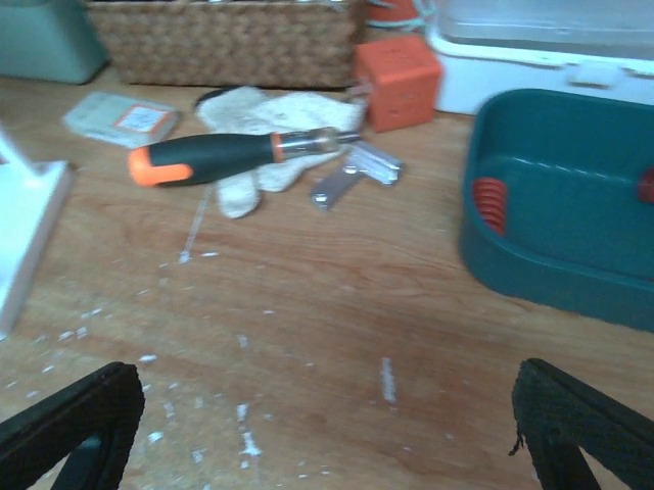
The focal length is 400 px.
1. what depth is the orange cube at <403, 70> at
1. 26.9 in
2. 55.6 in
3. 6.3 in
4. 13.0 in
4.
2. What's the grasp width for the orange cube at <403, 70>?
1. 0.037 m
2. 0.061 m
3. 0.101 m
2.
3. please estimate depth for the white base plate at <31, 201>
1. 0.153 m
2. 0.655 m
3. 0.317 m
3.
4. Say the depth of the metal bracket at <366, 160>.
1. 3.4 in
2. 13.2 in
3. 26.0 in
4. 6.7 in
2.
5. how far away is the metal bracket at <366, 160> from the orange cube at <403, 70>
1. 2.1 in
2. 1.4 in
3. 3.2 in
3.
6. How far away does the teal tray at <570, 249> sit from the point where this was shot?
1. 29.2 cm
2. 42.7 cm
1.
